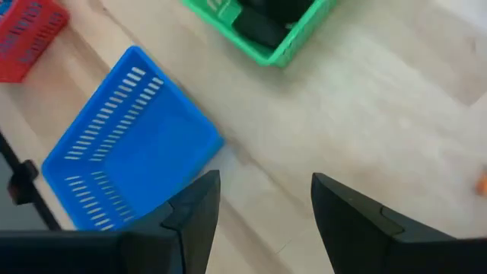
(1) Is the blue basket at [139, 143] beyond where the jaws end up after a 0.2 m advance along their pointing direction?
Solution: no
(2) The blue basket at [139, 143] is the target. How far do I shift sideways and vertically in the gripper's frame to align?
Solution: left: 0.123 m, down: 0.041 m
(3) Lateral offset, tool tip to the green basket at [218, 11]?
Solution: left: 0.035 m
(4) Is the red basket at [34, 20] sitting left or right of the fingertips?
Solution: left
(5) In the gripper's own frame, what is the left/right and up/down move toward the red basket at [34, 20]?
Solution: left: 0.252 m, up: 0.085 m
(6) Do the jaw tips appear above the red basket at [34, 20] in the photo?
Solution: no
